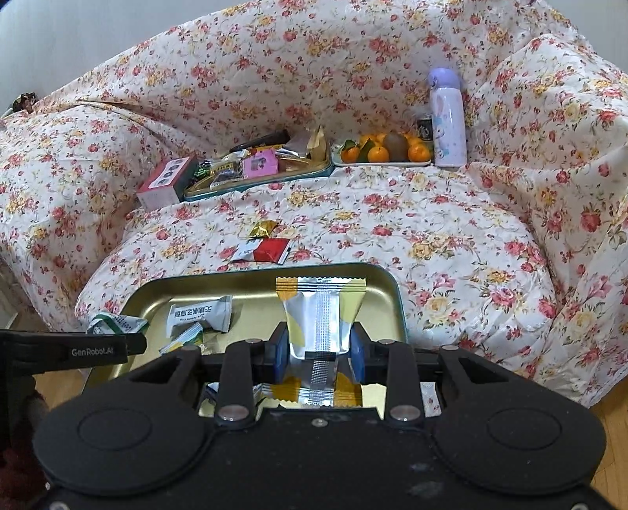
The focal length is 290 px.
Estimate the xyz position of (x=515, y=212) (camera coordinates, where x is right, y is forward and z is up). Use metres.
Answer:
(0.273, 0.345, 0.063)

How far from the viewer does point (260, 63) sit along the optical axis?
491mm

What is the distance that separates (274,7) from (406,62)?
0.289 meters

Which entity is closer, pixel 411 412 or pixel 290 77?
pixel 411 412

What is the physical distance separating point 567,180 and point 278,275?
32.5cm

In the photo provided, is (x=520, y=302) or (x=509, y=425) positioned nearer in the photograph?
(x=509, y=425)

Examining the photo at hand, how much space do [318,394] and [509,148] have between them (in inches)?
17.91

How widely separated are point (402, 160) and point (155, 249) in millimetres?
470

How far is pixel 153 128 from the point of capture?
1.880 ft

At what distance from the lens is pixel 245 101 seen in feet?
1.824

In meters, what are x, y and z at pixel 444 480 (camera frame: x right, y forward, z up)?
(0.021, 0.036, -0.038)

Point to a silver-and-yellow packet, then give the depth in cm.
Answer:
(320,310), 14.3 cm

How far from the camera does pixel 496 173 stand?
0.355m

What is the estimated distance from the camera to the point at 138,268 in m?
0.402

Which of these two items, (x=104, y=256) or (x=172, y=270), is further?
(x=104, y=256)

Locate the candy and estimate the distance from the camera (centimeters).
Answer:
(261, 229), 39.8 centimeters

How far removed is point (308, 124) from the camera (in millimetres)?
612

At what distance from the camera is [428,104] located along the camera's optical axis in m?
0.523

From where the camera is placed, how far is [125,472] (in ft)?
0.104
